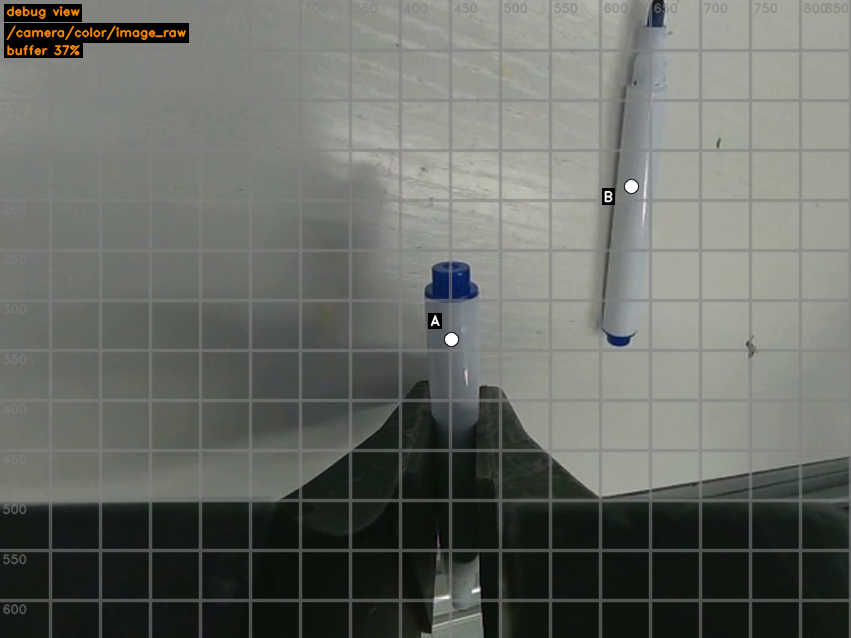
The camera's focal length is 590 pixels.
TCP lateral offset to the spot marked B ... Right by 4.2 cm
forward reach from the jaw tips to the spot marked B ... 3.4 cm
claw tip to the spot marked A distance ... 4.5 cm
